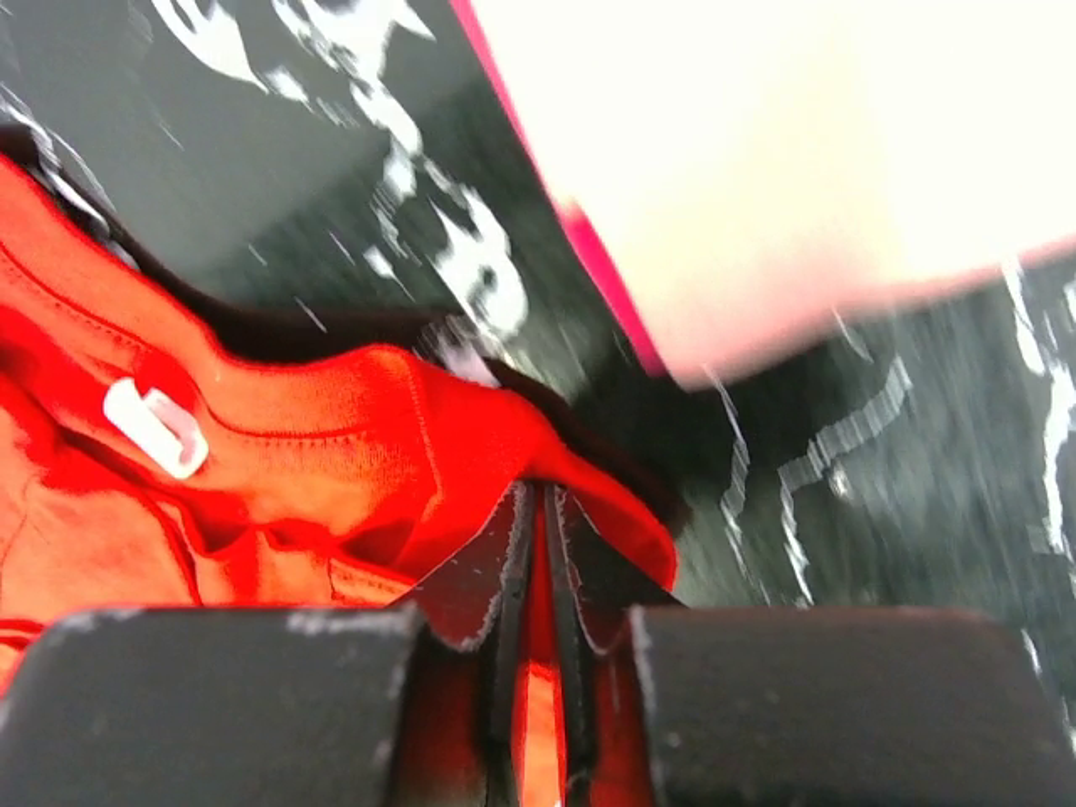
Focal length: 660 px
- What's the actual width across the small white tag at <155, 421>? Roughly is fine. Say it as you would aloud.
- Thirteen millimetres.
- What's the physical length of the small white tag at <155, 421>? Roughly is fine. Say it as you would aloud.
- Twenty-nine millimetres.
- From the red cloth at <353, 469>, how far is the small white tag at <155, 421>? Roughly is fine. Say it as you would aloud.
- Fifty-one millimetres.
